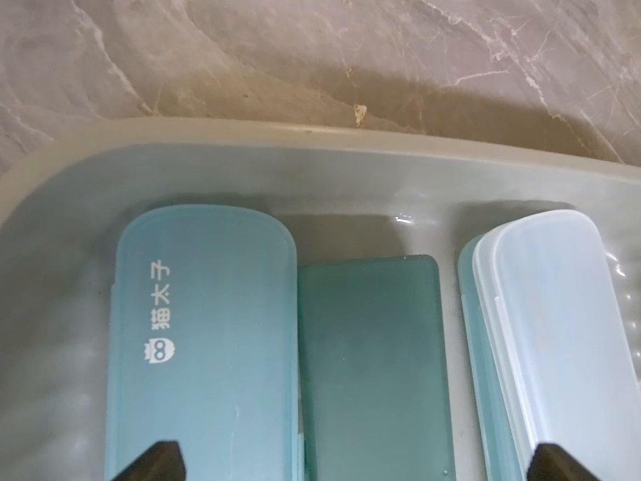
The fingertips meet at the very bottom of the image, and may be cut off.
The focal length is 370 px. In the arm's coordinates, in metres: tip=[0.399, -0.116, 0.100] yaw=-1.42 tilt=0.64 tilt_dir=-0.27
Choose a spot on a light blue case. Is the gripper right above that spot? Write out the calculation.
Light blue case: pixel (202, 360)
Going straight down, the gripper lands at: (302, 395)
Error right in the picture ~ -0.042 m
Error up in the picture ~ 0.016 m
Picture right, in the arm's axes = (cos(yaw), sin(yaw)) = (cos(-1.42), sin(-1.42)) = (0.150, -0.989)
Picture up, in the arm's axes = (-sin(yaw), cos(yaw)) = (0.989, 0.150)
Move = error right * picture right + error up * picture up = -0.042 * (0.150, -0.989) + 0.016 * (0.989, 0.150) = (0.010, 0.044) m
Target = tip + move = (0.399, -0.116) + (0.010, 0.044) = (0.409, -0.072) m
Distance to move = sqrt(0.010**2 + 0.044**2) = 0.045 m
Lined up (within 0.02 m)? 0.045 >= 0.02, so no
